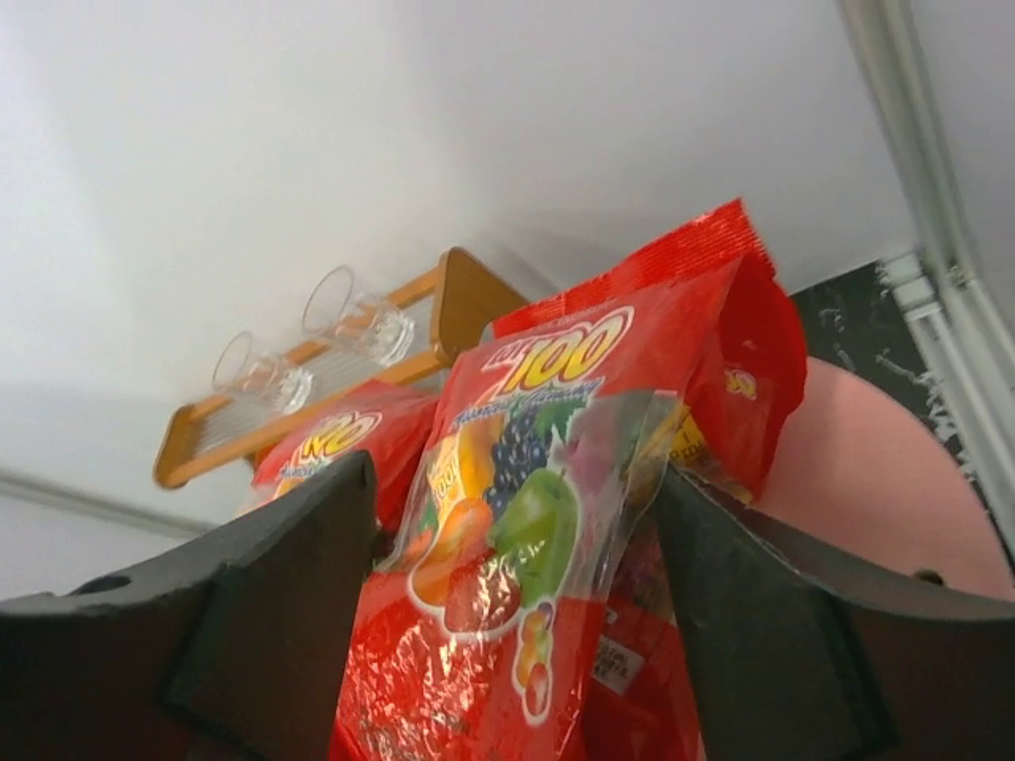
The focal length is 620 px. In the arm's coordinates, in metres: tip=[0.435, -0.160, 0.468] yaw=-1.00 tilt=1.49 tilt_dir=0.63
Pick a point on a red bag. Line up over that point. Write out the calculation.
Red bag: at (478, 627)
Going straight down, the gripper lands at: (537, 486)
Gap right in the image ≈ -0.025 m
Gap up in the image ≈ -0.030 m
Image right, in the arm's axes = (cos(yaw), sin(yaw)) = (cos(-1.00), sin(-1.00)) = (0.540, -0.841)
Image up, in the arm's axes = (-sin(yaw), cos(yaw)) = (0.841, 0.540)
Move = gap right × image right + gap up × image up = -0.025 × (0.540, -0.841) + (-0.030) × (0.841, 0.540) = (-0.039, 0.005) m
New position = tip + move = (0.435, -0.160) + (-0.039, 0.005) = (0.396, -0.155) m
Distance to move = √((-0.039)² + 0.005²) = 0.039 m
Already lined up (within 0.02 m)? 0.039 ≥ 0.02, so no
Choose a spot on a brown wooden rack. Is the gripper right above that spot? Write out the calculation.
Brown wooden rack: at (452, 300)
Going straight down, the gripper lands at: (537, 486)
Gap right in the image ≈ -0.173 m
Gap up in the image ≈ 0.258 m
Image right, in the arm's axes = (cos(yaw), sin(yaw)) = (cos(-1.00), sin(-1.00)) = (0.540, -0.841)
Image up, in the arm's axes = (-sin(yaw), cos(yaw)) = (0.841, 0.540)
Move = gap right × image right + gap up × image up = -0.173 × (0.540, -0.841) + 0.258 × (0.841, 0.540) = (0.124, 0.285) m
New position = tip + move = (0.435, -0.160) + (0.124, 0.285) = (0.559, 0.125) m
Distance to move = √(0.124² + 0.285²) = 0.311 m
Lined up (within 0.02 m)? 0.311 ≥ 0.02, so no
